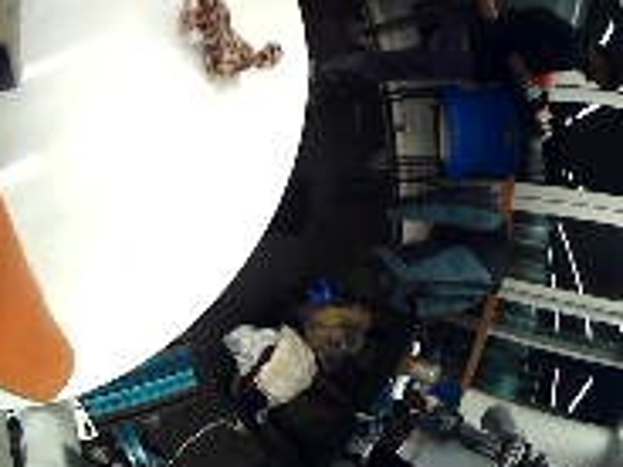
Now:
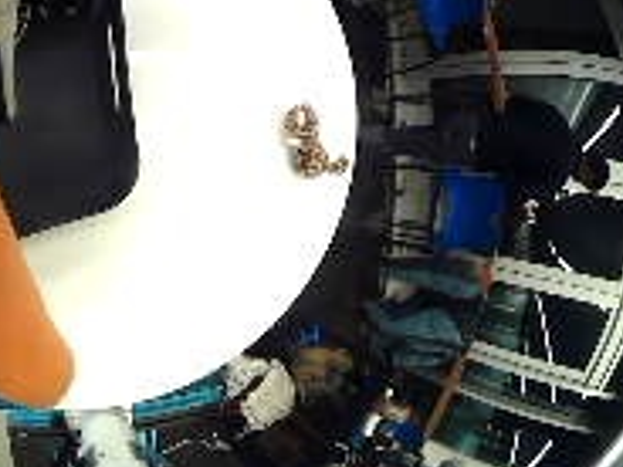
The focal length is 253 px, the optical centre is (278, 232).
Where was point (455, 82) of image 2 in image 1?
[438, 2]
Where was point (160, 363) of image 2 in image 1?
[81, 350]
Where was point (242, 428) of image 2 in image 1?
[262, 404]
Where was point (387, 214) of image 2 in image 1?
[390, 153]
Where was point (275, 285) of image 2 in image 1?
[219, 233]
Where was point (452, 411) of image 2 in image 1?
[487, 355]
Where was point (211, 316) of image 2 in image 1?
[130, 283]
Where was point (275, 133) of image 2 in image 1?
[175, 36]
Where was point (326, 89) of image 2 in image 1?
out of view
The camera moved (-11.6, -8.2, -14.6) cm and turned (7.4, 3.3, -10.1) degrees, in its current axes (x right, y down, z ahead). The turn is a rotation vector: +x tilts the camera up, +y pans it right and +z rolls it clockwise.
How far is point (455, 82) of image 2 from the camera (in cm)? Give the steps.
Same point in image 1: (438, 2)
Lens distortion: too large to triangulate
Depth ≈ 197.5 cm
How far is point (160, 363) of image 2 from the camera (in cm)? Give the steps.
Same point in image 1: (81, 350)
Lens distortion: too large to triangulate
Depth ≈ 38.5 cm
